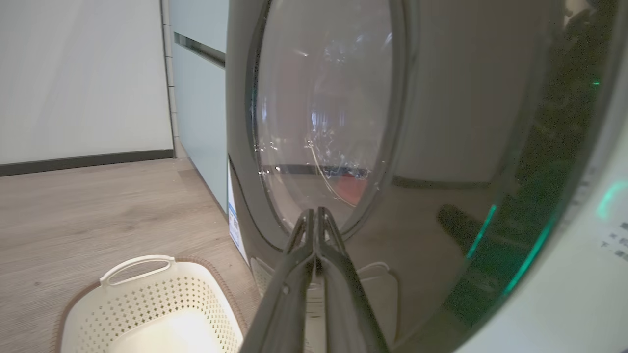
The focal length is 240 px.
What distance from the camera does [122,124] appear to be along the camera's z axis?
0.928 metres

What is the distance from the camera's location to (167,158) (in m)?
1.050

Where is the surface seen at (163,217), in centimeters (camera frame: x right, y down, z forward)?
(-47.6, 13.0, 74.8)

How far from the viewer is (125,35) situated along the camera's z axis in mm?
787

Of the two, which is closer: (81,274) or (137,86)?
(81,274)

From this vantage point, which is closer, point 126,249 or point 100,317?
point 100,317

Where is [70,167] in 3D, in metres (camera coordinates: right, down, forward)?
(-0.903, -0.036, 0.845)

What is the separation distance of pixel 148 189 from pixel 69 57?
48.6 cm

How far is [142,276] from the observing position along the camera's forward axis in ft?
1.427

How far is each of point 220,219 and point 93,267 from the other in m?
0.332

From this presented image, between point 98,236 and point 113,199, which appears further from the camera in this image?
point 113,199

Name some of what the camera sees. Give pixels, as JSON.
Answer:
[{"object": "door", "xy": [441, 220]}]

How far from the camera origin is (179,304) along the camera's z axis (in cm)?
48.4

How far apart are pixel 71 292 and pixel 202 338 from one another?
12.26 inches

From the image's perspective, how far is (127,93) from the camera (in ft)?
2.910

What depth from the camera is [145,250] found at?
0.630 meters

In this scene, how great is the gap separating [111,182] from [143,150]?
247 mm

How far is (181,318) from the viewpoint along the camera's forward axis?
0.488 m
